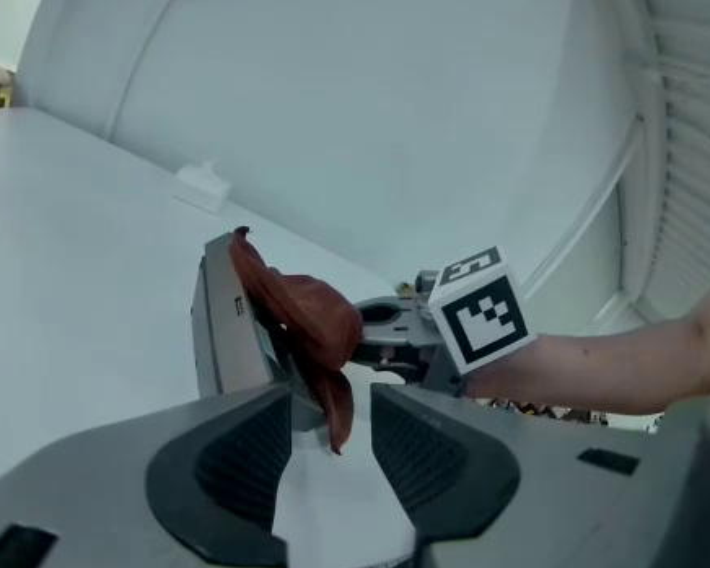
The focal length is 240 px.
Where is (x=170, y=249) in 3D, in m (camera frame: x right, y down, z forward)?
(-0.262, -0.047, 0.291)

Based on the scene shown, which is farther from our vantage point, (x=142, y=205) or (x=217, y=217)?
(x=217, y=217)

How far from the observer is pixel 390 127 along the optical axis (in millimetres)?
588

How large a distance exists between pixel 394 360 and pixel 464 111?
0.766 meters

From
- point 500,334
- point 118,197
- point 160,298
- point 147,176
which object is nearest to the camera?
point 500,334

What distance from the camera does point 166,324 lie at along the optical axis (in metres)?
0.220

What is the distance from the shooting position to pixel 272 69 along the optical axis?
422 mm

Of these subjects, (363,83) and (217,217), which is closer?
(217,217)

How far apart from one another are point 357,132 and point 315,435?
25.55 inches

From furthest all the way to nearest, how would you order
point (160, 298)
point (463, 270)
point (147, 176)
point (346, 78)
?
point (346, 78), point (147, 176), point (160, 298), point (463, 270)

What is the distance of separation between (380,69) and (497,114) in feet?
1.411

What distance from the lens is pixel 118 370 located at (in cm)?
15.6

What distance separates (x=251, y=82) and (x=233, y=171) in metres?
0.221

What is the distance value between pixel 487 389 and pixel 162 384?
0.969ft

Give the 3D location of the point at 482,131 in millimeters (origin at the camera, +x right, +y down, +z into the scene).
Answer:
(420, -481, 669)

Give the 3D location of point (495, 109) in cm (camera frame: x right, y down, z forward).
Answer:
(46.5, -54.6, 63.5)

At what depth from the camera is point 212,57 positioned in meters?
0.363

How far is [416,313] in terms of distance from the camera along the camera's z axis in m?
0.225

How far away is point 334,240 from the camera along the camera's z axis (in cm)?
74.4

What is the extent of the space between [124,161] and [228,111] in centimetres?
26.1

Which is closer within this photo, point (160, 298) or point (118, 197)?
point (160, 298)

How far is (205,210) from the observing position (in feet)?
1.353

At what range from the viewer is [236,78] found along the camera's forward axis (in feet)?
1.347
